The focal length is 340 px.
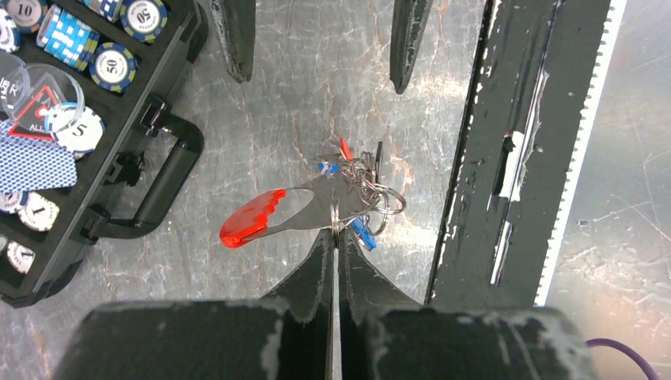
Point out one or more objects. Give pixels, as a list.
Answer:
- keyring [294, 209]

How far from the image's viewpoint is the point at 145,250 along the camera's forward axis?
1.230 feet

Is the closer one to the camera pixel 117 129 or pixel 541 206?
pixel 117 129

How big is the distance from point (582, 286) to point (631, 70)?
0.765 feet

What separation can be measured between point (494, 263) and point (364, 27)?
0.935 feet

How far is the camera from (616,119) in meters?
0.352

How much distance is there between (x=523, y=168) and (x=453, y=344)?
1.238 ft

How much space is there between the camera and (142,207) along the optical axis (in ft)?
1.127

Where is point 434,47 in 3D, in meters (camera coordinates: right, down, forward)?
(0.094, -0.146, 0.345)

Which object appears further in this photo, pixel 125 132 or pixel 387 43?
pixel 387 43

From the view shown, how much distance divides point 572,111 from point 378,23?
8.64 inches

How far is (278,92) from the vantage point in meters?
0.351

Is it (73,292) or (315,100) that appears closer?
(315,100)

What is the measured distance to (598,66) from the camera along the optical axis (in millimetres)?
345

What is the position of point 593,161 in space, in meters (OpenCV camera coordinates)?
(0.267, -0.032, 0.358)

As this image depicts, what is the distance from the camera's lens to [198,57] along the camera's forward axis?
1.136 feet

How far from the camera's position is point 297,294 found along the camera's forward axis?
0.080 m

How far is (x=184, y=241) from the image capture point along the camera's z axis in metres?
0.373
